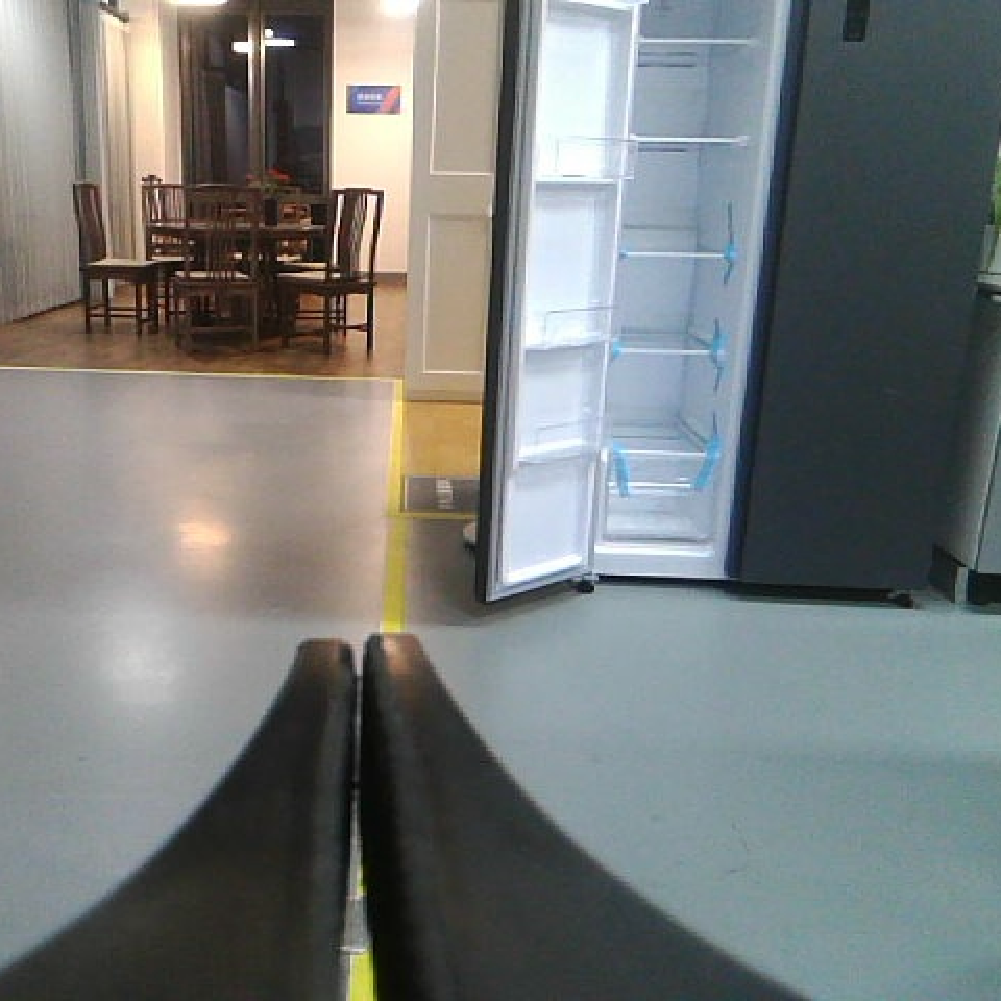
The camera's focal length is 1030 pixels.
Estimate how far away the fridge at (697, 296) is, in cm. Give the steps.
Physical size ≈ 116.2 cm
Edges: (494, 286), (968, 311)
Size in pixels = sqrt((968 - 494)^2 + (311 - 286)^2) = 475 px
Distance from the camera = focal length * physical size / size in pixels = 1030 * 116.2 / 475 = 252.0 cm
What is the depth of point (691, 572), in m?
2.739
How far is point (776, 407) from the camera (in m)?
2.554
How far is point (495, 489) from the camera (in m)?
2.416
